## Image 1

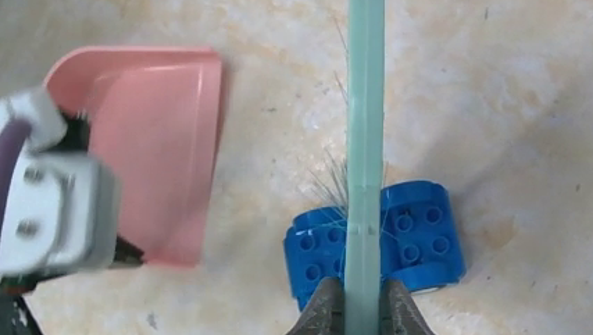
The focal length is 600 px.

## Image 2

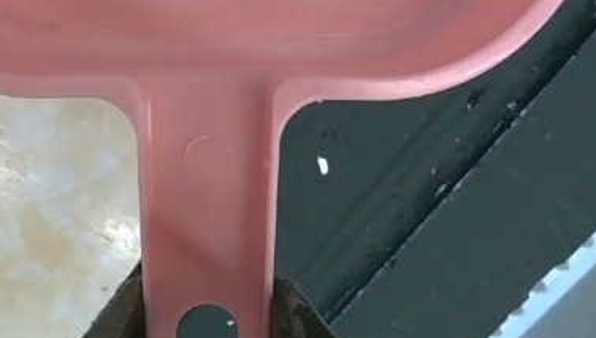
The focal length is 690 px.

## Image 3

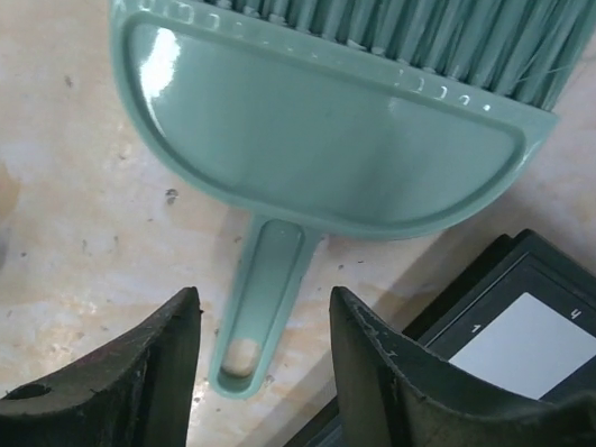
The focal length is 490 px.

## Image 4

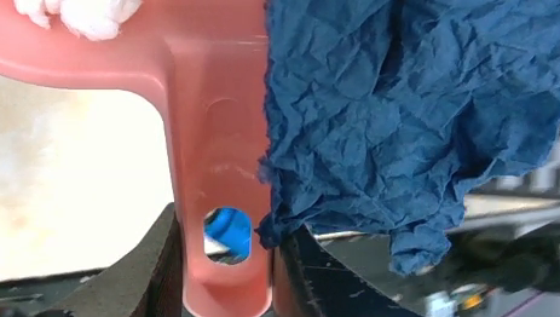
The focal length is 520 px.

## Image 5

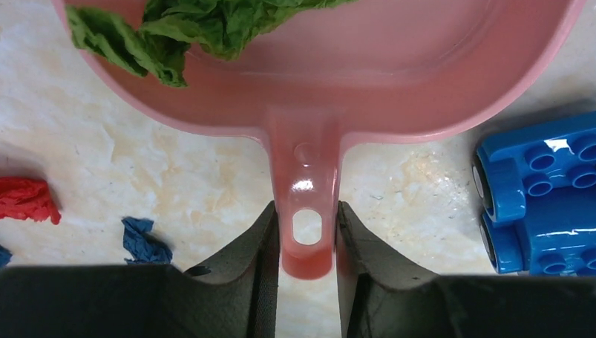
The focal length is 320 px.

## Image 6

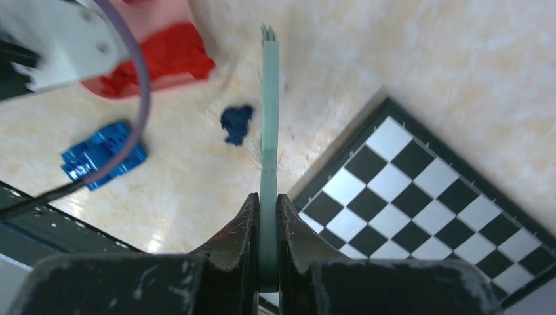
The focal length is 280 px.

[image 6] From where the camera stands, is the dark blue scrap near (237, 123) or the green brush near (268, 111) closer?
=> Going with the green brush.
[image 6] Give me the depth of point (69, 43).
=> Close to 17.5 centimetres.
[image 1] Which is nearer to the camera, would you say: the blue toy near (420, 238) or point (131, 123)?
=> The blue toy near (420, 238) is in front.
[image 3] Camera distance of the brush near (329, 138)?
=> 14.3 centimetres from the camera.
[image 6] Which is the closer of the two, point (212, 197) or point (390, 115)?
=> Pretty sure it's point (390, 115).
